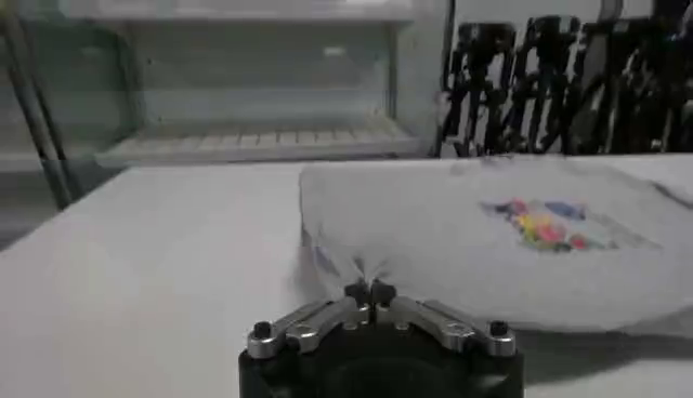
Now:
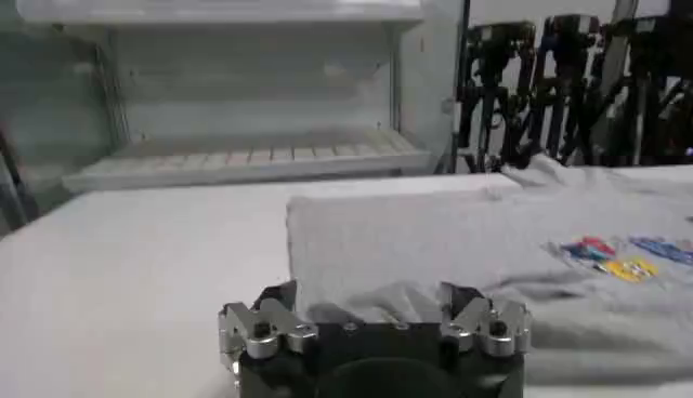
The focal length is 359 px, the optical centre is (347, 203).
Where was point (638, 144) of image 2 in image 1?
[610, 135]
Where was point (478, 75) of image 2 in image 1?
[466, 68]
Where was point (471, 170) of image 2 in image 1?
[458, 155]
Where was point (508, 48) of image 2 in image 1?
[494, 45]
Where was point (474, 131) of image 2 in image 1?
[463, 120]
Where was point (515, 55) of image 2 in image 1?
[500, 52]
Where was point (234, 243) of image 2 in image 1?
[255, 206]
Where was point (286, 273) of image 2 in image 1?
[296, 226]
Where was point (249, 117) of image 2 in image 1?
[256, 103]
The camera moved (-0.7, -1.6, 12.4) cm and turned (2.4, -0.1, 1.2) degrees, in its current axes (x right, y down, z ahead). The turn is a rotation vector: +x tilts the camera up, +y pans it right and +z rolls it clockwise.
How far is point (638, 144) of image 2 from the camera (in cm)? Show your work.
Match in image 1: (610, 135)
Lens distortion: small
Corrected for the turn = (610, 135) rotated by (-2.4, 0.1, -1.2) degrees = (608, 145)
Shift in x = 608 - 638 = -30 px
Pixels from centre = 608 - 347 = 261 px
Depth = (focal length * move right - pixels from centre * move ahead) / shift = (359 * (-0.7) - 261 * 12.4) / (-30) = (-251.3 - 3236.4) / (-30) = -3487.7 / (-30) = 116.3 cm
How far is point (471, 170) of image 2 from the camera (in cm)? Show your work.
Match in image 1: (458, 155)
Lens distortion: small
Corrected for the turn = (458, 155) rotated by (-2.4, 0.1, -1.2) degrees = (457, 168)
Shift in x = 457 - 471 = -14 px
Pixels from centre = 457 - 347 = 110 px
Depth = (focal length * move right - pixels from centre * move ahead) / shift = (359 * (-0.7) - 110 * 12.4) / (-14) = (-251.3 - 1364) / (-14) = -1615.3 / (-14) = 115.4 cm
